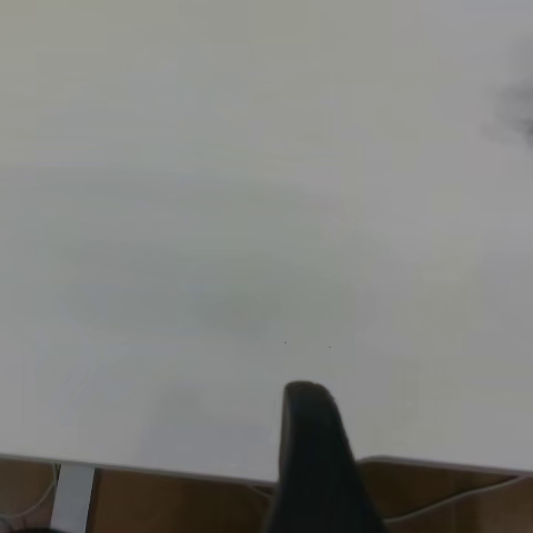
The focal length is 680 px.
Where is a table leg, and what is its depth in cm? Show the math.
Location: (72, 501)
Edges: (54, 495), (89, 501)
Size in pixels = √((89 − 54)² + (501 − 495)²) = 36 px
Physical size ≈ 7.4 cm
Distance from the camera = focal length × physical size / size in pixels = 680 × 7.4 / 36 = 139.8 cm
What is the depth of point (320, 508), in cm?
8.6
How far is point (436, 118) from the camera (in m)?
0.58
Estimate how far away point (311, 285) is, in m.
0.52
